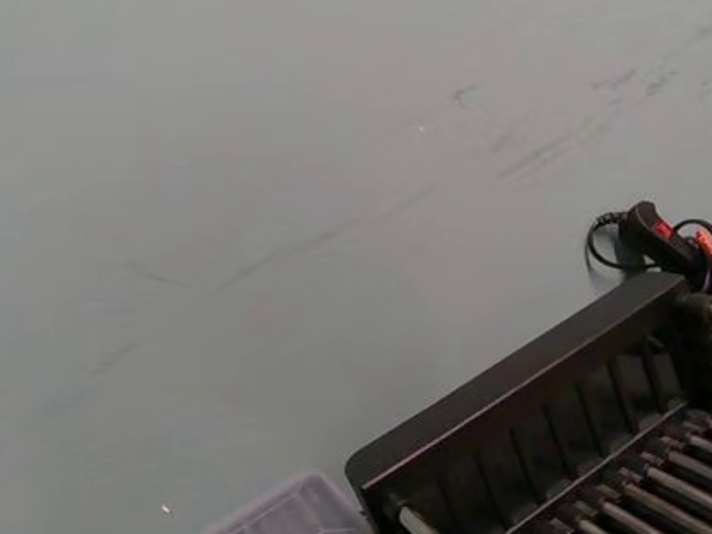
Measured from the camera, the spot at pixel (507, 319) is 19 inches away.
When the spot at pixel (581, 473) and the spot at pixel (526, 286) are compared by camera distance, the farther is the spot at pixel (526, 286).
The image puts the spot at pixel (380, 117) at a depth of 16 inches.
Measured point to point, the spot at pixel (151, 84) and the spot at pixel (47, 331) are 6 inches apart.
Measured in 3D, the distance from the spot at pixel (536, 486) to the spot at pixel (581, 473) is 1 inch.
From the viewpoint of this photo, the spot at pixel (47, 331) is 15 inches away.
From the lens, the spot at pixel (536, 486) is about 15 inches away.
